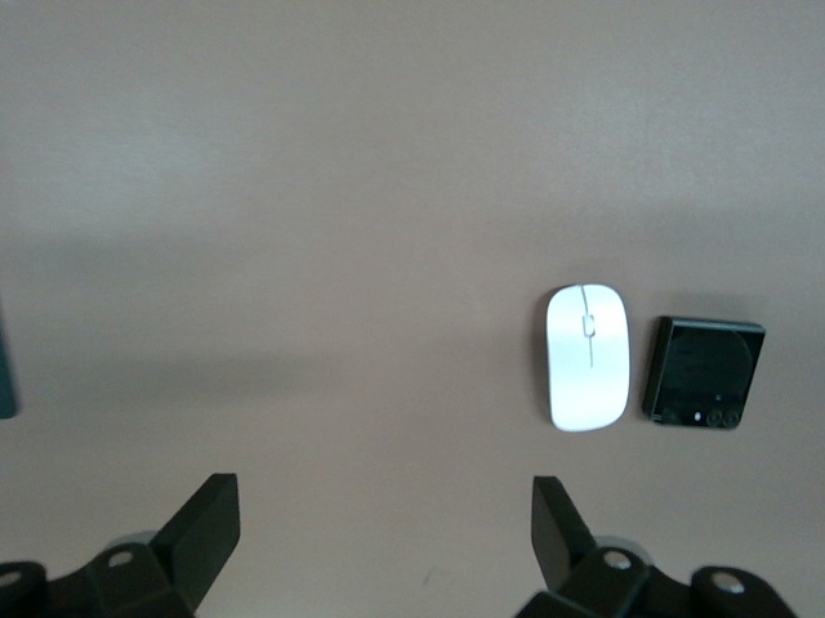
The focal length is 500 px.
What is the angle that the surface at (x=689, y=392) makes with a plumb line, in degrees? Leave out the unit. 88
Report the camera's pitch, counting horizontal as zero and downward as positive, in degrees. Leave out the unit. 77
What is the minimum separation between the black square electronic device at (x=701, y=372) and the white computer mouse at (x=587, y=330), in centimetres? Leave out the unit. 2.2
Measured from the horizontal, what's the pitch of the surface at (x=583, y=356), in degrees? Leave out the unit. 3
